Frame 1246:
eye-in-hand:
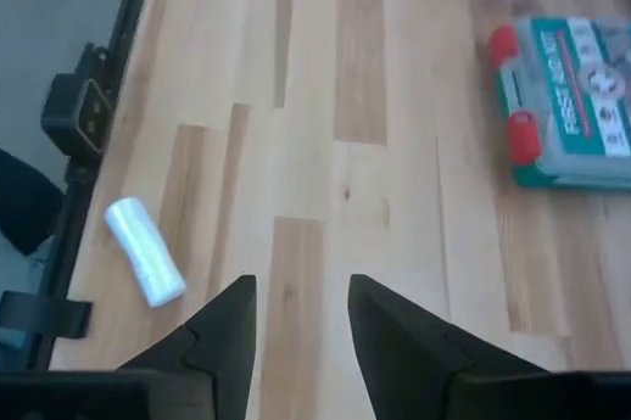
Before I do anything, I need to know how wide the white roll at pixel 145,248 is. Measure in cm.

2.7 centimeters

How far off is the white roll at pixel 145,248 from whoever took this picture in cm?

26.9 centimeters

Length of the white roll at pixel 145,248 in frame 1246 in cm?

8.0 centimeters

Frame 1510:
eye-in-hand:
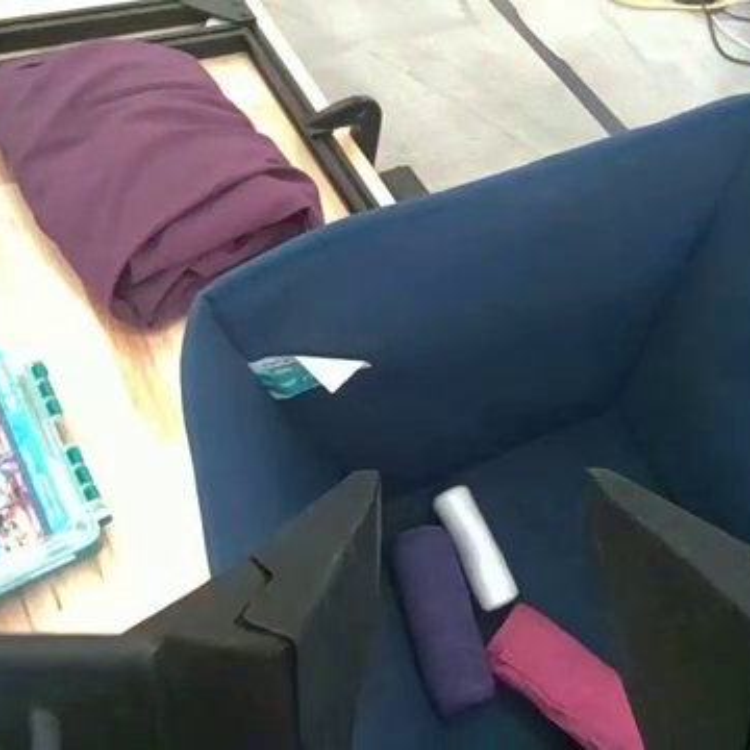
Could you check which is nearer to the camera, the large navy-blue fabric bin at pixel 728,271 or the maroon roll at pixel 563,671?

The large navy-blue fabric bin

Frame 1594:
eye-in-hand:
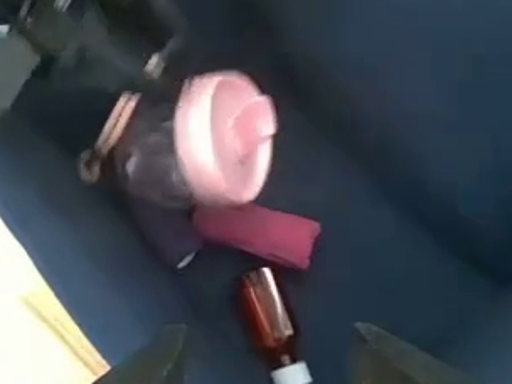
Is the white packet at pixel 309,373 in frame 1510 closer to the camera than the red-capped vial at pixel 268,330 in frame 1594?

Yes

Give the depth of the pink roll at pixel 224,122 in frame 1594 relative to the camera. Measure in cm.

34.5 centimeters

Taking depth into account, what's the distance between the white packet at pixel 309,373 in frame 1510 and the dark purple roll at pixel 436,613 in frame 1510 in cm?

18.6 centimeters

